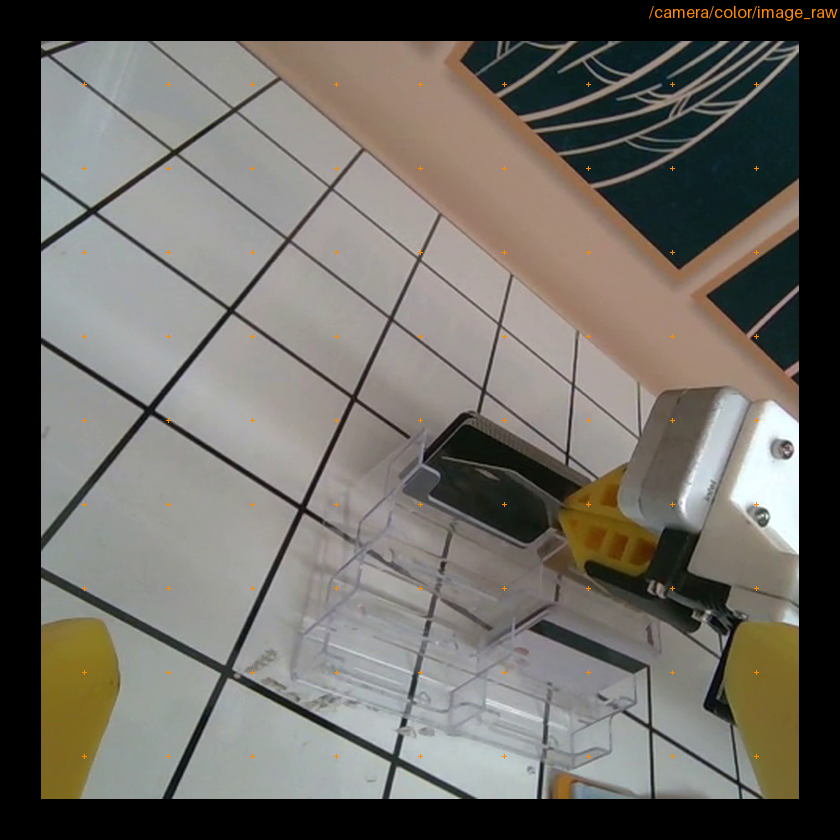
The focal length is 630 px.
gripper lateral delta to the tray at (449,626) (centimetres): right 1.9
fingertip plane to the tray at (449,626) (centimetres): 21.6
